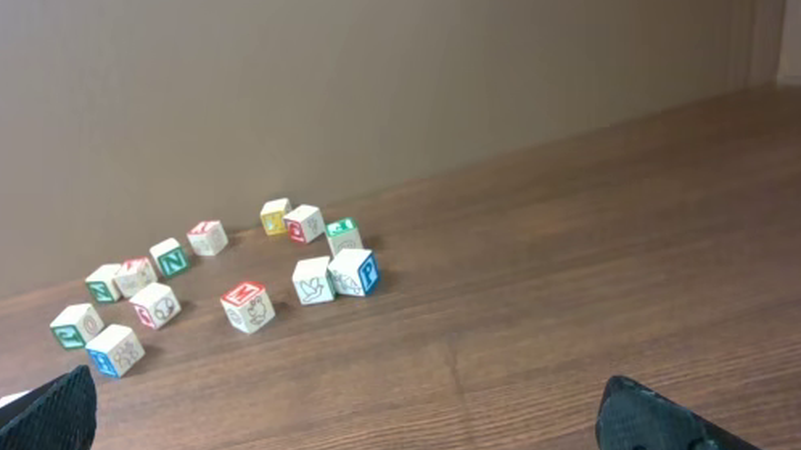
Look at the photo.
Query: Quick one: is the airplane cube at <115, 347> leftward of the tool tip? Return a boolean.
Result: true
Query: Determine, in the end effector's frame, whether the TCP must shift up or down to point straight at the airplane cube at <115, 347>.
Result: down
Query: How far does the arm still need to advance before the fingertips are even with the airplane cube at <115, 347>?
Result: 11 inches
